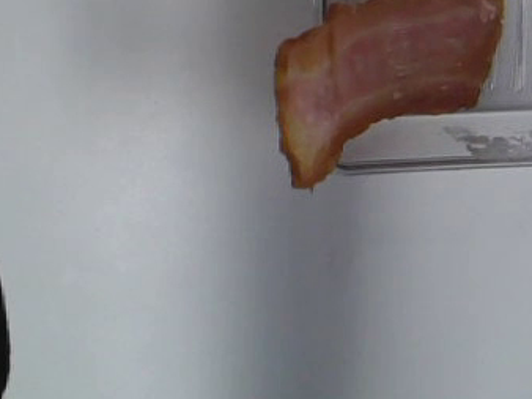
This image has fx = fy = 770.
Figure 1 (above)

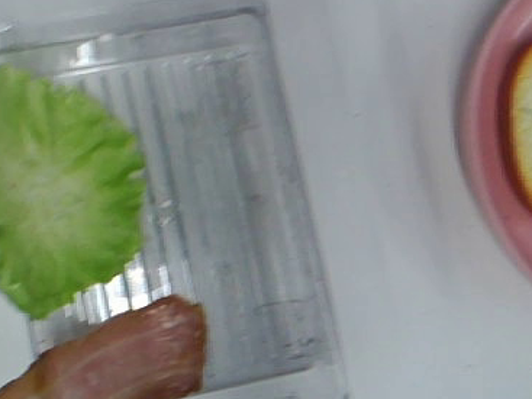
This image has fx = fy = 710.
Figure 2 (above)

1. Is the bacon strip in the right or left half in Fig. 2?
left
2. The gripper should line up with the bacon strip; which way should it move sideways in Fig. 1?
right
